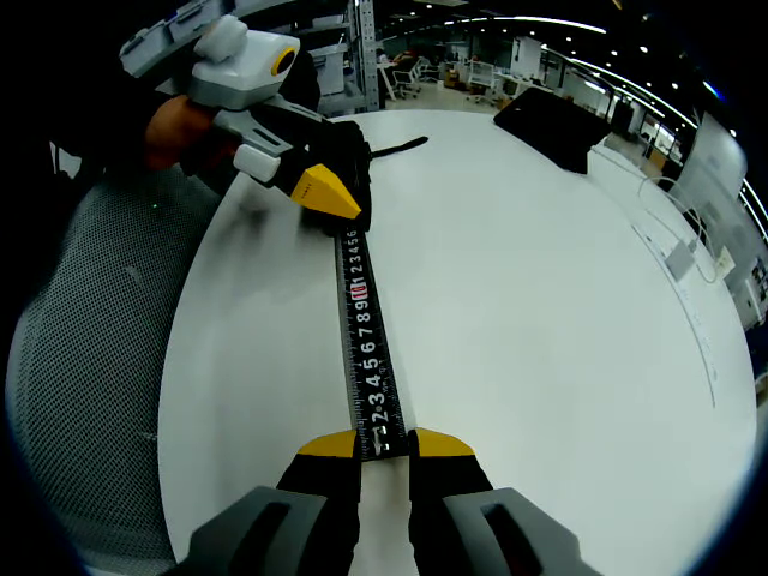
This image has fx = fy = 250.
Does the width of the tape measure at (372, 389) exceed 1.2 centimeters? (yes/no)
yes
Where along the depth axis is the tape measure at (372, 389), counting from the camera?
around 11.8 centimeters
